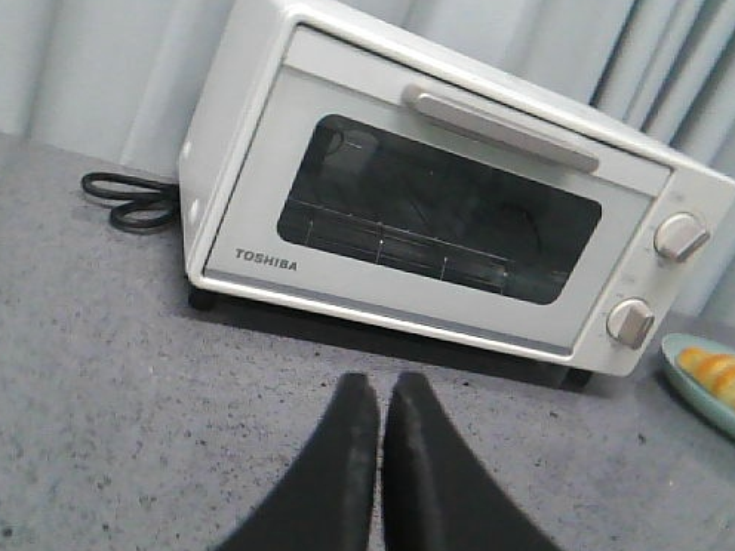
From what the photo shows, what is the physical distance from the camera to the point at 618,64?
76.2 centimetres

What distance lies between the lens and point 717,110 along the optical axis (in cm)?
82.4

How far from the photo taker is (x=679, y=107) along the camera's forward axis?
81.4 cm

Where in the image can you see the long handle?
[501,125]

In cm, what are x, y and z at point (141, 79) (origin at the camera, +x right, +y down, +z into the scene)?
(-19.6, -17.1, 63.1)

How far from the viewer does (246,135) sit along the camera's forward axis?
0.415m

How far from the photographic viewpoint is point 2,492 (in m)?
0.303

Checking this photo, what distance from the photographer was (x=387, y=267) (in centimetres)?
48.4

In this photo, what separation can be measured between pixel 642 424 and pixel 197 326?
0.358 m

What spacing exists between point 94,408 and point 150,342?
0.229 ft

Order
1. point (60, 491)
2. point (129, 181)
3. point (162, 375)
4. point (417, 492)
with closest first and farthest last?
1. point (417, 492)
2. point (60, 491)
3. point (162, 375)
4. point (129, 181)

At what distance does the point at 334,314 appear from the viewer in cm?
48.3

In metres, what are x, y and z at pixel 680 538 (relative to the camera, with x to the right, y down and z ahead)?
(0.194, 0.162, 0.466)

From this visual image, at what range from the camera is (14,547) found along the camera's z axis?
284 millimetres

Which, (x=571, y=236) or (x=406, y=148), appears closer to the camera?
(x=406, y=148)

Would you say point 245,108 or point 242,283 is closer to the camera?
point 245,108

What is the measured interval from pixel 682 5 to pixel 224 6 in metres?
0.475

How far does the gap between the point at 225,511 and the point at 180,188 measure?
0.295 m

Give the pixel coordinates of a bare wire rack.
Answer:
(400,240)
